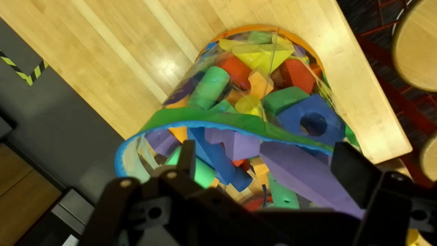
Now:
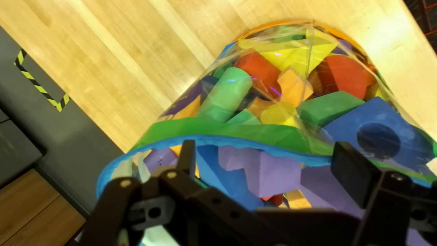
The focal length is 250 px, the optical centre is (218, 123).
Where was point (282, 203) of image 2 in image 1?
[249, 168]
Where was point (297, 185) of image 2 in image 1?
[258, 153]
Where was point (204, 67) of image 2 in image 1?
[189, 60]
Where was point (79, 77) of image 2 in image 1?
[72, 61]
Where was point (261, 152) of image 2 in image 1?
[235, 132]
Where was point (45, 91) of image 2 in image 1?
[13, 63]
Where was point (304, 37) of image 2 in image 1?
[270, 43]
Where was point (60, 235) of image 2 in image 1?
[36, 208]
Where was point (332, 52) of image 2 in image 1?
[289, 57]
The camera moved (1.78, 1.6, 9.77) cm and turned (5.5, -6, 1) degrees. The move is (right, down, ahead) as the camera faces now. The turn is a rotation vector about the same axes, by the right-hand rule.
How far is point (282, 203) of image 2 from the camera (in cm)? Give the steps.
In image 1: (249, 168)
Lens distortion: small
With the camera's turn undone = (249, 168) rotated by (-5.5, 6, -1) degrees = (278, 194)
Shift in y = 194 - 203 = -9 px, too small to triangulate
Depth by eye ≈ 37.9 cm
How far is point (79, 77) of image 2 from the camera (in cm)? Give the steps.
In image 1: (72, 61)
Lens distortion: small
With the camera's turn undone = (72, 61) rotated by (-5.5, 6, -1) degrees = (107, 91)
Shift in x = 107 - 79 = 28 px
Pixels from centre = 107 - 218 = -111 px
Depth = (focal length × move right - pixels from centre × move ahead) / shift = (250 × 1.78 - (-111) × 9.77) / 28 = (445 - (-1084.47)) / 28 = 1529.47 / 28 = 54.6 cm
